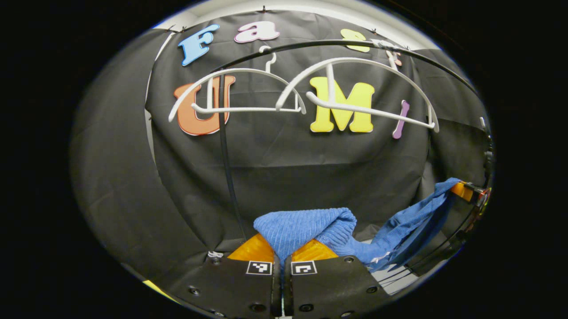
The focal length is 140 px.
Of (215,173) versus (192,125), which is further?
(215,173)

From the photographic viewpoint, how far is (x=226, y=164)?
0.41 m

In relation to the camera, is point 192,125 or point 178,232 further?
point 178,232

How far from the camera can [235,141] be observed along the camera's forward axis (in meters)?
0.57

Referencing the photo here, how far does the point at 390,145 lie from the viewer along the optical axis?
634mm

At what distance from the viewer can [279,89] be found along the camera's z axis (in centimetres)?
50.0

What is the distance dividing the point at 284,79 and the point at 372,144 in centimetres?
55.0

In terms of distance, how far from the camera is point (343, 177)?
68.8cm

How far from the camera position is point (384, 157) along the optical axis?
660mm

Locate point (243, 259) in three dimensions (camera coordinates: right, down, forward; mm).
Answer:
(-27, 75, 72)

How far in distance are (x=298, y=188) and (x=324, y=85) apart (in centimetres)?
56.2

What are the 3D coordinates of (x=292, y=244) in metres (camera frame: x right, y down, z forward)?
(0.007, 0.071, 0.091)

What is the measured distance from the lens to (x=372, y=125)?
1.929 ft

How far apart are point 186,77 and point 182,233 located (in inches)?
38.76

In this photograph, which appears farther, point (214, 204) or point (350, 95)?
point (214, 204)

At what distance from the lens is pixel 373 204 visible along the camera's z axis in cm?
79.6

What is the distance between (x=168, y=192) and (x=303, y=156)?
751 mm
